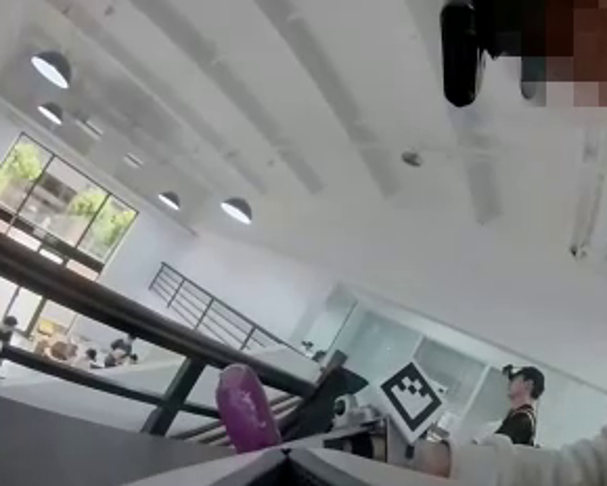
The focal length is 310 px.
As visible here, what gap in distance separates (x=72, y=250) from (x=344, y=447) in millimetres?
8249

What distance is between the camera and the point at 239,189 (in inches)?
269.90

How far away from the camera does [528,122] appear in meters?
2.45

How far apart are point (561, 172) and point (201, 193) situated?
22.380 ft

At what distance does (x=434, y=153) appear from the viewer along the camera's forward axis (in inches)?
134.01

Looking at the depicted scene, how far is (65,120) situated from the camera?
207.16 inches

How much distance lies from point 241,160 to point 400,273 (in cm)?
359.8

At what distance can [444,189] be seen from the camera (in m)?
4.02

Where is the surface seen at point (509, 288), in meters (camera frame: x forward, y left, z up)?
(3.281, -2.371, -0.451)

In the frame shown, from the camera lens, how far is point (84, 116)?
5.32 meters

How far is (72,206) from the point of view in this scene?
247.41 inches

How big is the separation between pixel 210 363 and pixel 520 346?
3.35 metres

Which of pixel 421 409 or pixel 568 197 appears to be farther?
pixel 568 197

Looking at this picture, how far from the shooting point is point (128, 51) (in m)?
4.28

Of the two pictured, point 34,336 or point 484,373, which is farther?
point 34,336

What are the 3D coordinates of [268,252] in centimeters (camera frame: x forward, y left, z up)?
(602.1, 65.8, -17.3)

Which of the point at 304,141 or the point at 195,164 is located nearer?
the point at 304,141

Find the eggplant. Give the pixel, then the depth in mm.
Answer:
(243, 407), 242 mm
